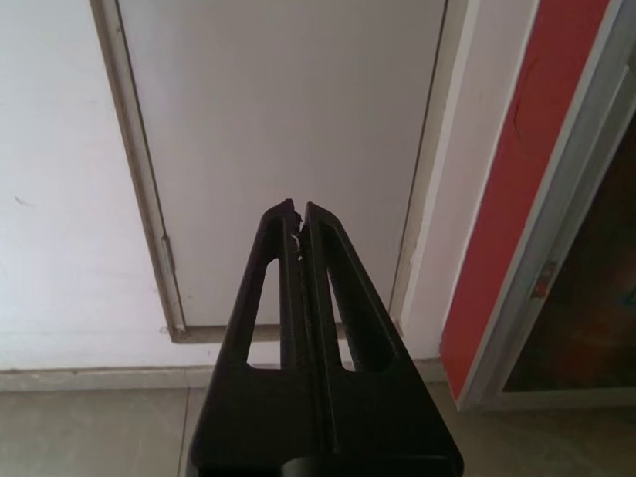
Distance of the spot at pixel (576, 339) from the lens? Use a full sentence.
The range from the camera to the spot at pixel (576, 339) is 103 cm.

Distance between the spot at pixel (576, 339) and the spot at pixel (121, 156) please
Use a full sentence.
Taking depth into account, the spot at pixel (576, 339) and the spot at pixel (121, 156) are 93 cm apart.

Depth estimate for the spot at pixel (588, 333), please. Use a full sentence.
The range from the camera to the spot at pixel (588, 333) is 101 cm.

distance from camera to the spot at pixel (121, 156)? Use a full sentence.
From where the picture was taken, the spot at pixel (121, 156) is about 87 cm away.

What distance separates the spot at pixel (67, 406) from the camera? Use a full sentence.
Seen from the camera, the spot at pixel (67, 406) lies at a depth of 125 cm.

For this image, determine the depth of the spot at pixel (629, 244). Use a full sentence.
The estimated depth of the spot at pixel (629, 244) from the camera is 87 cm.

